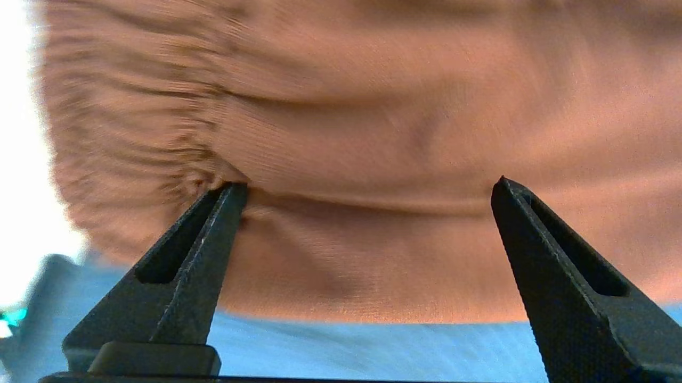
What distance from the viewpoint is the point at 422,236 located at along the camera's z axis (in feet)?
0.46

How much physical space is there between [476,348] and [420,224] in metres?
0.09

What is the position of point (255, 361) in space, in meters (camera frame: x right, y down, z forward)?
(-0.037, 0.074, 0.153)

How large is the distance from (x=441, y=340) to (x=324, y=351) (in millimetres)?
61

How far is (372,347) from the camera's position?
16.5 centimetres

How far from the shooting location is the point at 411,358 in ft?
0.57

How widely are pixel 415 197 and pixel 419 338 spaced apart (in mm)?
78

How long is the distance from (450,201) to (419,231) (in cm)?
1.7

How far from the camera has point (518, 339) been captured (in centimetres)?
18.7

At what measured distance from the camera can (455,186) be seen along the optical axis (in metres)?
0.14

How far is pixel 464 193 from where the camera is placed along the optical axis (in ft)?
0.46

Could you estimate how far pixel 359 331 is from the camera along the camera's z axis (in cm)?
16.2

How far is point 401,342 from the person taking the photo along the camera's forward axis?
16.9 centimetres

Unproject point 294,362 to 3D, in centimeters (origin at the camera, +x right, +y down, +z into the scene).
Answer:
(-2.0, 7.6, 15.7)

